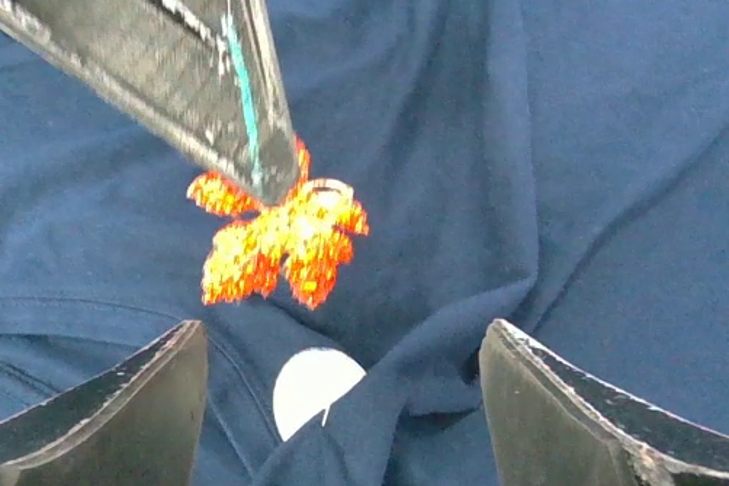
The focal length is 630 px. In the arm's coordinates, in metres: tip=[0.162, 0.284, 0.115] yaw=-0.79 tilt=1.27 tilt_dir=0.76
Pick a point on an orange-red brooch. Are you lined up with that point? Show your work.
Orange-red brooch: at (291, 241)
Where the gripper would land if lowered straight down: (332, 378)
Error right in the picture ≈ -0.013 m
Error up in the picture ≈ 0.024 m
Picture right, in the arm's axes = (cos(yaw), sin(yaw)) = (cos(-0.79), sin(-0.79)) = (0.704, -0.710)
Picture up, in the arm's axes = (-sin(yaw), cos(yaw)) = (0.710, 0.704)
Move = error right · picture right + error up · picture up = -0.013 · (0.704, -0.710) + 0.024 · (0.710, 0.704) = (0.008, 0.026) m
New position = tip + move = (0.162, 0.284) + (0.008, 0.026) = (0.170, 0.310) m
Distance to move = √(0.008² + 0.026²) = 0.027 m
Lined up (within 0.02 m)? 0.027 ≥ 0.02, so no
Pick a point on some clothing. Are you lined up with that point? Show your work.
Clothing: at (628, 103)
Where the gripper would land if lowered straight down: (332, 378)
Error right in the picture ≈ 0.144 m
Error up in the picture ≈ 0.144 m
Picture right, in the arm's axes = (cos(yaw), sin(yaw)) = (cos(-0.79), sin(-0.79)) = (0.704, -0.710)
Picture up, in the arm's axes = (-sin(yaw), cos(yaw)) = (0.710, 0.704)
Move = error right · picture right + error up · picture up = 0.144 · (0.704, -0.710) + 0.144 · (0.710, 0.704) = (0.204, -0.001) m
New position = tip + move = (0.162, 0.284) + (0.204, -0.001) = (0.366, 0.283) m
Distance to move = √(0.204² + (-0.001)²) = 0.204 m
Lined up (within 0.02 m)? 0.204 ≥ 0.02, so no
